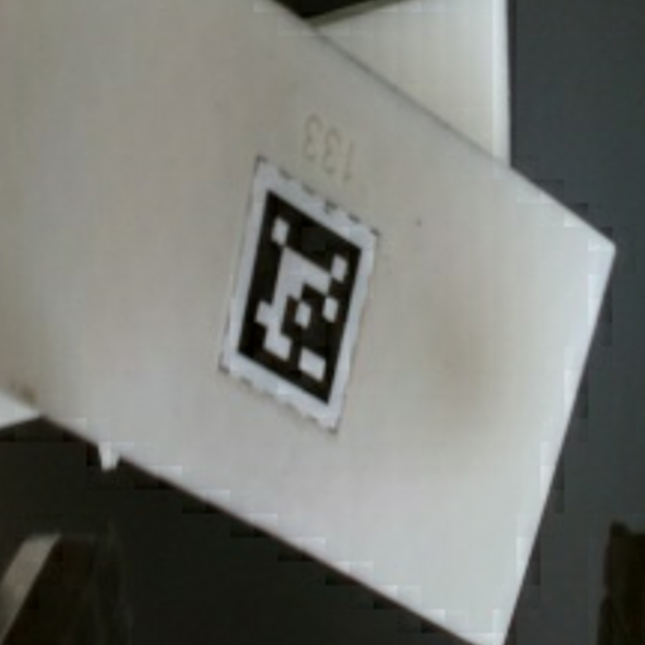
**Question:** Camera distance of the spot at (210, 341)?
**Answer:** 9.2 cm

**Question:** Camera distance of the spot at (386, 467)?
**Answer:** 9.8 cm

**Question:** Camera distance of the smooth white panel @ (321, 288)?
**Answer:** 9.2 cm

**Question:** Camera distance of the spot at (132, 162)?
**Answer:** 8.7 cm

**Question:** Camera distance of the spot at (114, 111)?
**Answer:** 8.5 cm

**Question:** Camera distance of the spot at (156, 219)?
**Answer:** 8.9 cm

